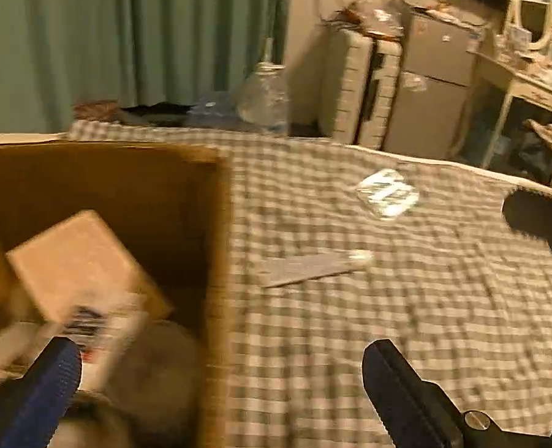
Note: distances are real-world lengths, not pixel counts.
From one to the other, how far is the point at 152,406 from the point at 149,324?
5.1 cm

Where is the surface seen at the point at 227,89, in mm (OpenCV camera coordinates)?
(-259, -770, 2040)

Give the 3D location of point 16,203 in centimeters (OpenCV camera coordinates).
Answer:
(-20.9, -1.9, 25.4)

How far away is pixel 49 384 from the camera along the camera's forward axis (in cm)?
7.7

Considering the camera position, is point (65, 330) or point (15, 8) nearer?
point (65, 330)

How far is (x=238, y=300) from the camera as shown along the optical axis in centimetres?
33.6

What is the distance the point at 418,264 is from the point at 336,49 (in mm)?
1558

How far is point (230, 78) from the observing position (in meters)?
2.011

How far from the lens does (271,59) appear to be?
1.958 meters

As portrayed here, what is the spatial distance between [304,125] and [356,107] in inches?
19.25

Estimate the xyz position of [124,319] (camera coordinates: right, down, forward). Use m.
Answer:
(-0.089, 0.057, 0.206)

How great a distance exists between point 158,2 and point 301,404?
2.086 metres

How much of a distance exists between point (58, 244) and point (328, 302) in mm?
241

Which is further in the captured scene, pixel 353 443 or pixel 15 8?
pixel 15 8

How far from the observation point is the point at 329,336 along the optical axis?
0.319 metres

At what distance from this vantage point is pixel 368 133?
1802mm

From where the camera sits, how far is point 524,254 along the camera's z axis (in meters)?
0.448

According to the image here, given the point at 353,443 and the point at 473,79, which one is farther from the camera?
the point at 473,79

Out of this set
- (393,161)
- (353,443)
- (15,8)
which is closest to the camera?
(353,443)

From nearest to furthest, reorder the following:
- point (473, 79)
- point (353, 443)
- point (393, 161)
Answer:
1. point (353, 443)
2. point (393, 161)
3. point (473, 79)

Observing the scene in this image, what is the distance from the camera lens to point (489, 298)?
0.376m

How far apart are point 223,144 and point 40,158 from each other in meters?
0.289

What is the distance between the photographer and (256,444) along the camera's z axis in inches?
9.22
